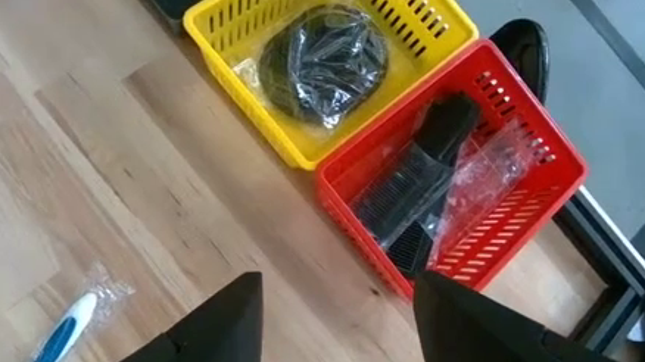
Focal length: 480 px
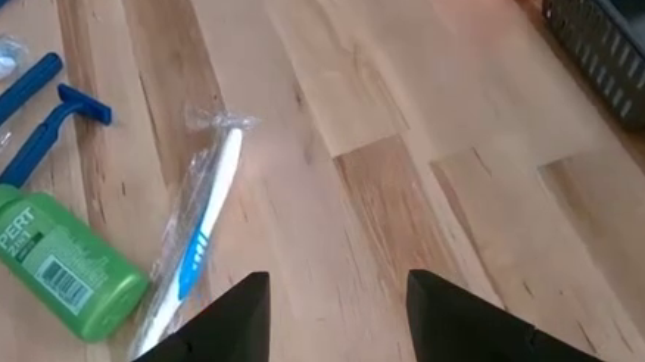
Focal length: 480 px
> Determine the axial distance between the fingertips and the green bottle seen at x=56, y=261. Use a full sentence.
The forward offset of the green bottle seen at x=56, y=261 from the gripper's fingertips along the tool axis is 9.9 cm.
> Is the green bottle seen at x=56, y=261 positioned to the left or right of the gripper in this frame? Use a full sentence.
The side of the gripper that the green bottle seen at x=56, y=261 is on is the left.
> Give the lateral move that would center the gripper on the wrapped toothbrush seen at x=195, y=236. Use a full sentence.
Taken left-right from the claw, the wrapped toothbrush seen at x=195, y=236 is located 6.2 cm to the left.
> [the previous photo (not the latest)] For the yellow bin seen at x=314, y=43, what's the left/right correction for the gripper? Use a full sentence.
Measured sideways from the fingers, the position of the yellow bin seen at x=314, y=43 is 0.2 cm to the left.
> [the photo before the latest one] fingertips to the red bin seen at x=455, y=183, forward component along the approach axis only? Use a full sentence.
The approach depth from the fingertips to the red bin seen at x=455, y=183 is about 20.9 cm.
